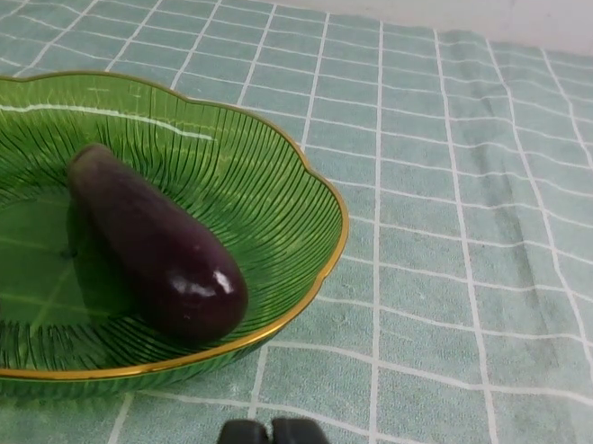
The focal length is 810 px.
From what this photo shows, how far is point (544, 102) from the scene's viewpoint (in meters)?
0.654

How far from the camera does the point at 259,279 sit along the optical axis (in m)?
0.385

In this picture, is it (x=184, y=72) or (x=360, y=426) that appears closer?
(x=360, y=426)

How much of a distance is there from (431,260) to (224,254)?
0.139 m

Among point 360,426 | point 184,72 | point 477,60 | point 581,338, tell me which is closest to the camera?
point 360,426

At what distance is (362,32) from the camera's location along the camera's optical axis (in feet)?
2.400

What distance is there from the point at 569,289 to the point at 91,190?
0.811 feet

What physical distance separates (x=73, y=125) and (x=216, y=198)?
0.299ft

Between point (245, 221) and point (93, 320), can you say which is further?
point (245, 221)

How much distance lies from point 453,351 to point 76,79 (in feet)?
0.833

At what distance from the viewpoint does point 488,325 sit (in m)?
0.393

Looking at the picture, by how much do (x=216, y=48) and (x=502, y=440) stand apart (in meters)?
0.422

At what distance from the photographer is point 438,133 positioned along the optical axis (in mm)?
576

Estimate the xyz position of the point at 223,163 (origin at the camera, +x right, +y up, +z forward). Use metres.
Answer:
(-0.040, 0.032, 0.446)

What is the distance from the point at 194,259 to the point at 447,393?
12.1cm

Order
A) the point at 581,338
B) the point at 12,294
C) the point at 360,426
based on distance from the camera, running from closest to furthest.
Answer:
the point at 360,426
the point at 12,294
the point at 581,338

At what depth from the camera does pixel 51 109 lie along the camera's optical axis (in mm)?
449

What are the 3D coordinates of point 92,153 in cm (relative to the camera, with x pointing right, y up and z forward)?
(-10.3, 3.5, 41.1)

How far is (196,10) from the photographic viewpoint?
0.725 meters

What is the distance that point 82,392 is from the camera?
282mm

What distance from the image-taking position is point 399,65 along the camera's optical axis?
67.7cm

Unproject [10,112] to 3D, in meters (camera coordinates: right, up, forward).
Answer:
(-0.155, 0.059, 0.438)

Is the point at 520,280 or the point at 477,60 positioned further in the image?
the point at 477,60
